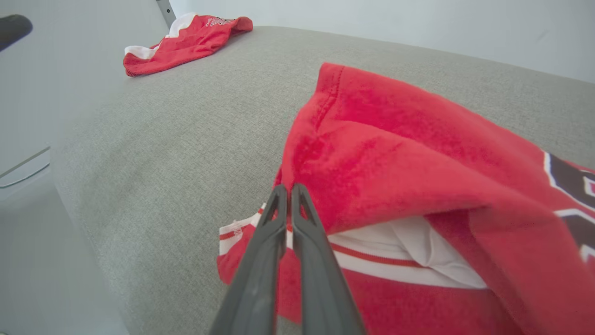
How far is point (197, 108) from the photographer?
0.267m

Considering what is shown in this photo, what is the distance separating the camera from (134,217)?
0.195m

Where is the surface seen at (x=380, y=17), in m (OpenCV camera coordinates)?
(0.175, -0.364, 0.484)

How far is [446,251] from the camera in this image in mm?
127

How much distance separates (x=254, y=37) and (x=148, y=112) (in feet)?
0.806

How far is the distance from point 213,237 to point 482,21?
0.551 m

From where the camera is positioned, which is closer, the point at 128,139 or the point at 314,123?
the point at 314,123

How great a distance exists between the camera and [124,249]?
0.589 feet

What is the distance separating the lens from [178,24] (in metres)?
0.440

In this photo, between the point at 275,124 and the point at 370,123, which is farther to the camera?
the point at 275,124

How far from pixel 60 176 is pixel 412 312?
1.300ft

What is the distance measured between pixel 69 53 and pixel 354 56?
3.140 feet

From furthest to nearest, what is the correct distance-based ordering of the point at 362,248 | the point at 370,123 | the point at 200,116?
the point at 200,116
the point at 370,123
the point at 362,248

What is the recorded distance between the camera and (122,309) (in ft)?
0.506

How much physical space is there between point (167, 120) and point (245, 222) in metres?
0.191

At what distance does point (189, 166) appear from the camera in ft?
0.692

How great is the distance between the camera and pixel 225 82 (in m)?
0.294

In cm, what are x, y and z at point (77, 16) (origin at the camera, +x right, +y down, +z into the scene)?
(-70.8, -53.9, 66.9)

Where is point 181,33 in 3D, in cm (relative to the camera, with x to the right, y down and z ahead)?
(-22.6, -29.1, 42.5)

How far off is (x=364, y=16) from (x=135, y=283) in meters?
0.626

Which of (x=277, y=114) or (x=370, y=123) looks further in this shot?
(x=277, y=114)

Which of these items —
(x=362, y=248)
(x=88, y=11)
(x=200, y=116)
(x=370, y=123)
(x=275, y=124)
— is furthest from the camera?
(x=88, y=11)

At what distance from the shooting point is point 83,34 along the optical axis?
0.701 meters
